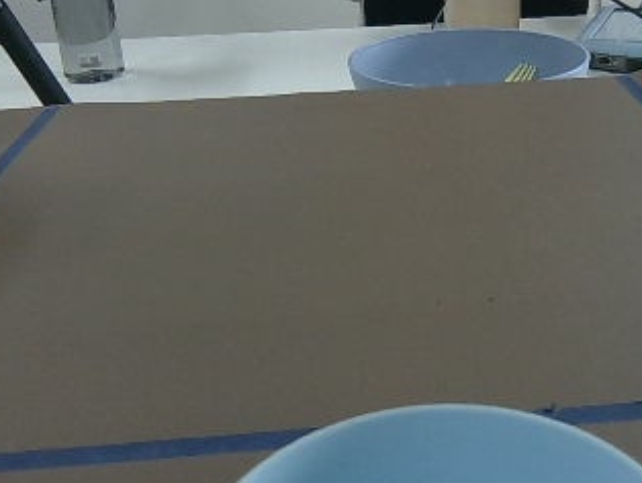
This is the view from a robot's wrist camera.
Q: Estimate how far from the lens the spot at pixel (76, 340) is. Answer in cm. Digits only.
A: 38.6
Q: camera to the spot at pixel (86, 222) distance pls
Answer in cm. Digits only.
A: 49.5
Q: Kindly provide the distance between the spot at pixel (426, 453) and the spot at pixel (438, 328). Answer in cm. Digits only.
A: 18.9
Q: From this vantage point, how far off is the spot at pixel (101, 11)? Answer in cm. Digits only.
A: 112.4
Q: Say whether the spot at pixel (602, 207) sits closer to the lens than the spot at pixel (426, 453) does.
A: Nope.
